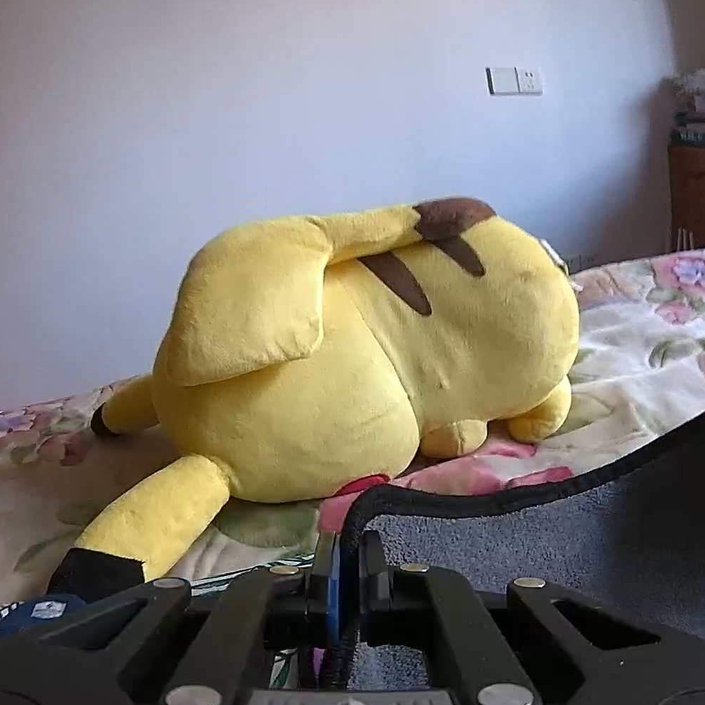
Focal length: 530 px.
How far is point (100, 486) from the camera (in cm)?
49.1
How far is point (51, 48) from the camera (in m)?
0.97
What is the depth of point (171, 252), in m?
1.32
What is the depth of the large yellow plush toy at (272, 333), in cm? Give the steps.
True size ~ 23.1 cm
Endpoints: (234, 227), (330, 495)
Apparent size = sqrt((330 - 234)**2 + (495 - 227)**2) = 285 px
Distance = focal length * true size / apparent size = 530 * 23.1 / 285 = 43.0 cm
